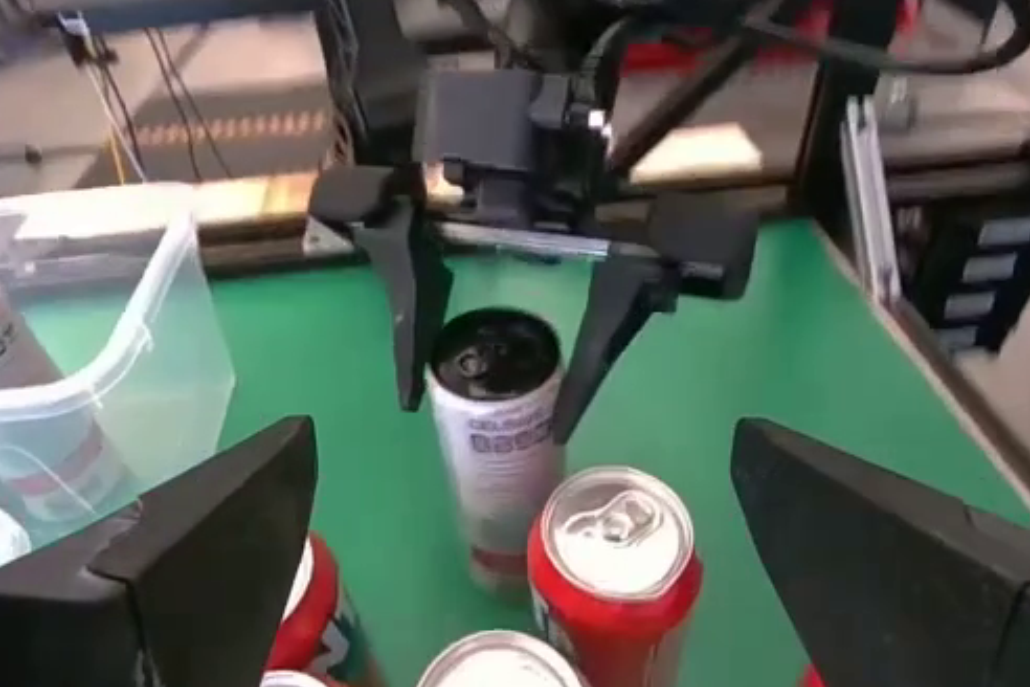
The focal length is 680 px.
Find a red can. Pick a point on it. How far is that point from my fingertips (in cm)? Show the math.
Where the fingertips would meet: pixel (529, 445), depth ≈ 11.0 cm
Red can: pixel (612, 551), depth ≈ 23.8 cm
Ahead = object depth - fingertip depth = 23.8 - 11.0 = 12.8 cm
Right of the fingertips ≈ 4.1 cm
Down from the fingertips ≈ 6.0 cm
Distance = √(ahead² + right² + down²) = √(12.8² + 4.1² + 6.0²) = 14.7 cm
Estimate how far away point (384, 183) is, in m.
0.287
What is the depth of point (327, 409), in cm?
47.0
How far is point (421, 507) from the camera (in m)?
0.402
